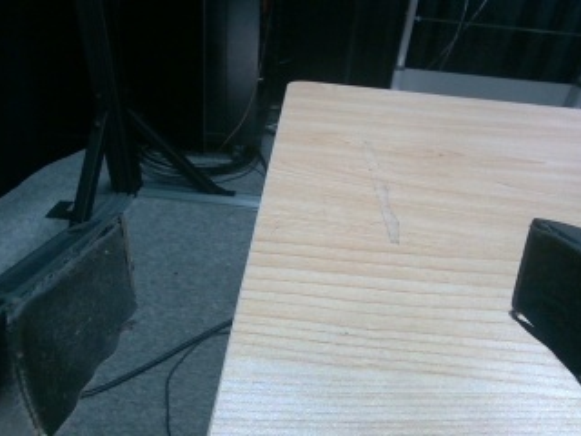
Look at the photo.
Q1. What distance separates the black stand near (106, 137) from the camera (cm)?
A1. 121.6 cm.

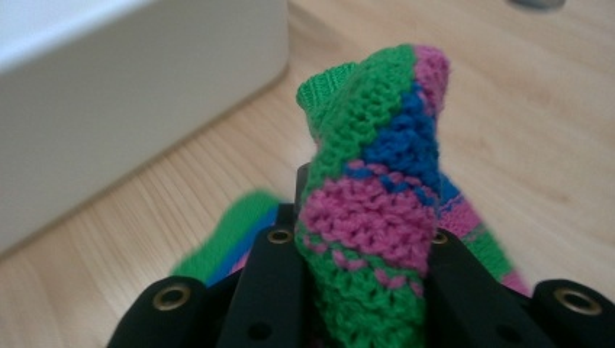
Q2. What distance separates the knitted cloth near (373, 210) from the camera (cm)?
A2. 6.6 cm.

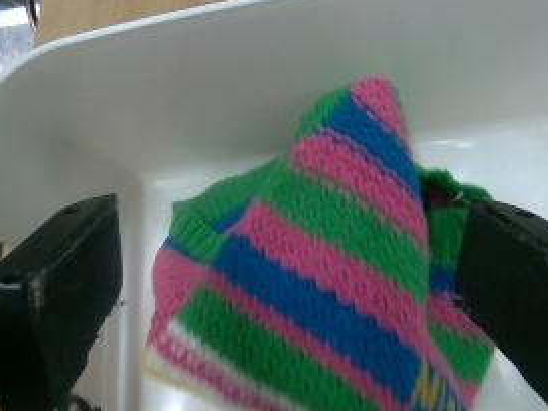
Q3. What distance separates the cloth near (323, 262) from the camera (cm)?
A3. 13.4 cm.

